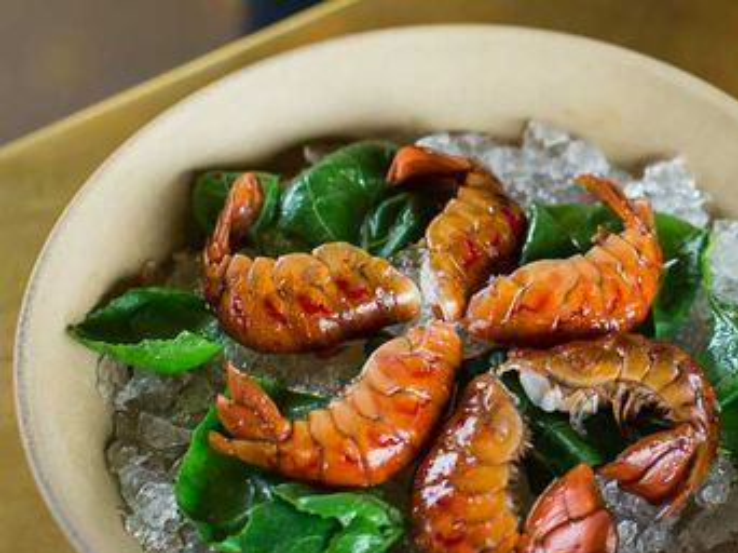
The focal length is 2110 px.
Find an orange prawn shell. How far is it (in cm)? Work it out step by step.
Pixel: (350, 417)
Endpoints: (221, 452), (452, 381)
Size in pixels = sqrt((452 - 221)^2 + (452 - 381)^2) = 242 px
True size: about 6.4 cm
Distance from the camera = focal length * true size / size in pixels = 2110 * 6.4 / 242 = 55.8 cm
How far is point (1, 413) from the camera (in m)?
0.63
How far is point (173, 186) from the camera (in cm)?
61.8
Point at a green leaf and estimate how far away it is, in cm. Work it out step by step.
Pixel: (313, 538)
Endpoints: (221, 549), (402, 525)
Size in pixels = sqrt((402 - 221)^2 + (549 - 525)^2) = 183 px
True size: about 4.7 cm
Distance from the camera = focal length * true size / size in pixels = 2110 * 4.7 / 183 = 54.2 cm
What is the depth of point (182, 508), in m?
0.55
